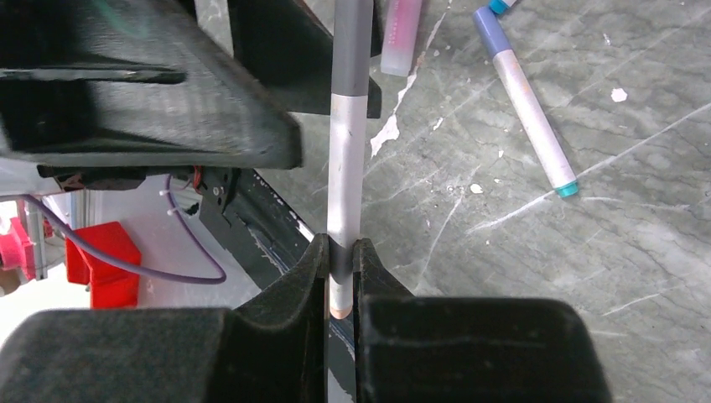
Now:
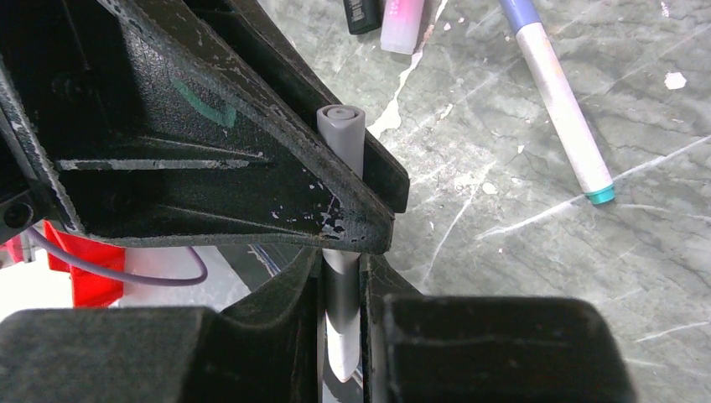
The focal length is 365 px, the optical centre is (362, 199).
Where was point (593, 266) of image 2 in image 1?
[564, 251]
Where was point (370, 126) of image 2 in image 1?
[372, 138]
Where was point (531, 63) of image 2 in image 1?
[506, 82]
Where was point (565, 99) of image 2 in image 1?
[534, 111]
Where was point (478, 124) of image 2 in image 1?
[465, 134]
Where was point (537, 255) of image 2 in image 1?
[518, 245]
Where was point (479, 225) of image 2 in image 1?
[468, 221]
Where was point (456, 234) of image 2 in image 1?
[449, 230]
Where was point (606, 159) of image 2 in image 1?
[570, 160]
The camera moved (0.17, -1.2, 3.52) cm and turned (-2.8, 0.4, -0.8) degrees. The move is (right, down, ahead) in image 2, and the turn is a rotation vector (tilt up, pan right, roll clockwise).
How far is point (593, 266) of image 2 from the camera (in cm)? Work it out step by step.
Match in image 1: (564, 251)
Lens distortion: small
Corrected for the turn = (564, 251) rotated by (2.8, -0.4, 0.8) degrees = (559, 236)
Shift in x = 559 − 593 = -34 px
Pixels from centre = 559 − 362 = 197 px
Depth = (focal length × move right − pixels from centre × move ahead) / shift = (365 × 0.17 − 197 × 3.52) / (-34) = (62.05 − 693.44) / (-34) = -631.39 / (-34) = 18.6 cm
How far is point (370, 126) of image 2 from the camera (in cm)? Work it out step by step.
Match in image 1: (372, 138)
Lens distortion: small
Corrected for the turn = (372, 138) rotated by (2.8, -0.4, 0.8) degrees = (371, 120)
Shift in y = 120 − 126 = -6 px, too small to triangulate
Estimated depth ≈ 25.6 cm
